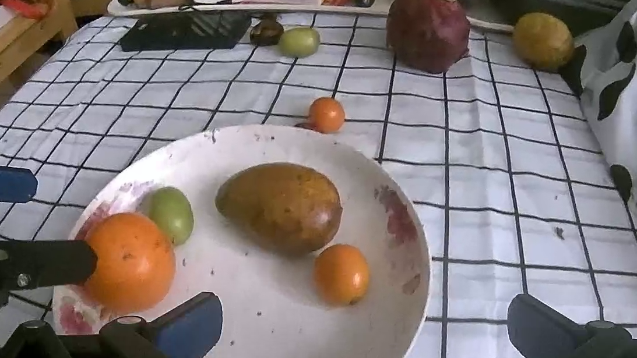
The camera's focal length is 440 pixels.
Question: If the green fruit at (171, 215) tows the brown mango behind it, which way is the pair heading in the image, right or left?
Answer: left

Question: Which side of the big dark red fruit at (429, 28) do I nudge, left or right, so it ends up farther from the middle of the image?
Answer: left

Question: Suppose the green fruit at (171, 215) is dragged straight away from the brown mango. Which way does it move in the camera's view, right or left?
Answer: left

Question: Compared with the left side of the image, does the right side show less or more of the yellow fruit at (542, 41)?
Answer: more

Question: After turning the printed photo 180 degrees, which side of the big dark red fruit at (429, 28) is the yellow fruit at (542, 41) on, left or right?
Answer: left

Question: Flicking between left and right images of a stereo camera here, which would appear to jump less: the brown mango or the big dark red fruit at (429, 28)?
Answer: the big dark red fruit

